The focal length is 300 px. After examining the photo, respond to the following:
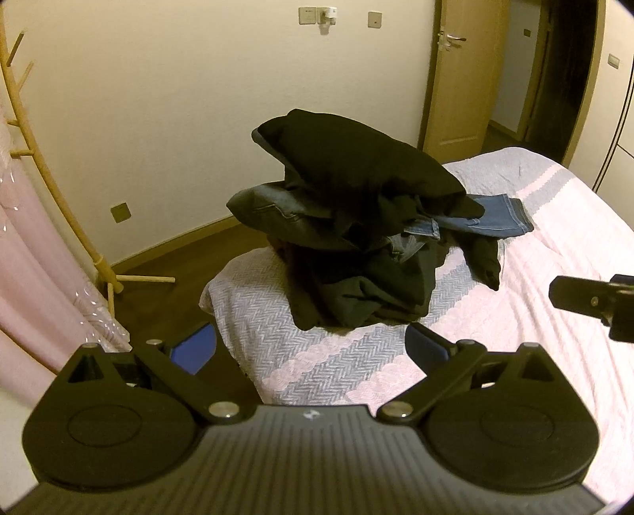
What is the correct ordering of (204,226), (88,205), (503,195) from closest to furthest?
(503,195) < (88,205) < (204,226)

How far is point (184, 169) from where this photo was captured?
1250mm

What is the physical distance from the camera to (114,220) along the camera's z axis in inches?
47.13

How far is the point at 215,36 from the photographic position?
2.963 feet

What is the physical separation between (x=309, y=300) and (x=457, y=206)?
38.0 cm

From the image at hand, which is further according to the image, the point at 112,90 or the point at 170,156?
the point at 170,156

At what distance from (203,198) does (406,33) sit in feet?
4.871

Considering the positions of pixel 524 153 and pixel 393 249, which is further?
pixel 524 153

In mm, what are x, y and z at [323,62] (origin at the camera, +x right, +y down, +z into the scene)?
(47, -955, 1217)

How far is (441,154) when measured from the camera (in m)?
2.004

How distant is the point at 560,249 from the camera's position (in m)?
0.612

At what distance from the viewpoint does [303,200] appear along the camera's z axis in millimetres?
402

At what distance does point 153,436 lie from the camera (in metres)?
0.046

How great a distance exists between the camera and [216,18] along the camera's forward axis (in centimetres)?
84.7

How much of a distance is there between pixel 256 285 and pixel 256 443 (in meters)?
0.526

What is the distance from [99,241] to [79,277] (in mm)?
459

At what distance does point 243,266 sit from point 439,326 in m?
0.411

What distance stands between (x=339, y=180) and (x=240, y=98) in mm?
1074

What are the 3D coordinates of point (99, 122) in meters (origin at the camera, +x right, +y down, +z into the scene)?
(-0.890, -0.555, 0.879)

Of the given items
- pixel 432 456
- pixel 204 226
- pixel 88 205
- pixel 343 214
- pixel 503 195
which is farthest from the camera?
pixel 204 226

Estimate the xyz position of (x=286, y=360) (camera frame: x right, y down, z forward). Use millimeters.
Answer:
(-45, 171, 457)

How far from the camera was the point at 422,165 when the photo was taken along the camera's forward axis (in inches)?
16.97
